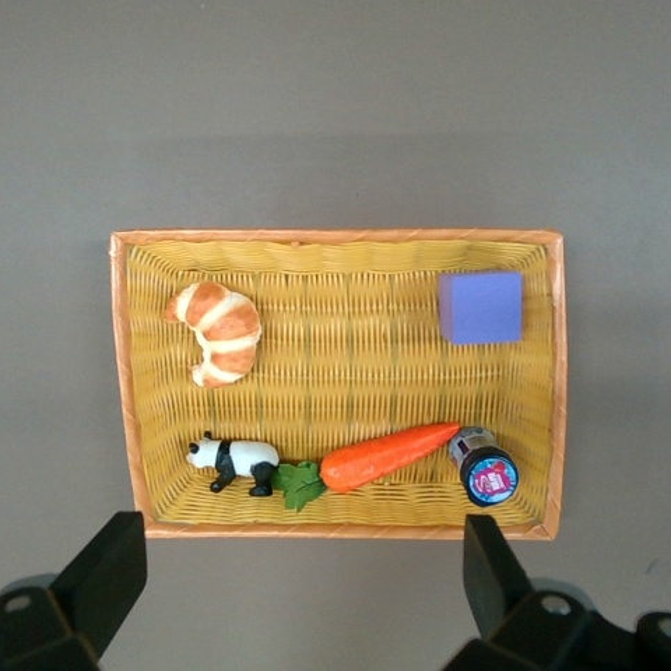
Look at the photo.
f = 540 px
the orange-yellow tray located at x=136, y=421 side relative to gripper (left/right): left
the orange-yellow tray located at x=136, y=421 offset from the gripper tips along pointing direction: 327 millimetres
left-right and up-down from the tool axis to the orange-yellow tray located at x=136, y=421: left 175 millimetres and down 40 millimetres
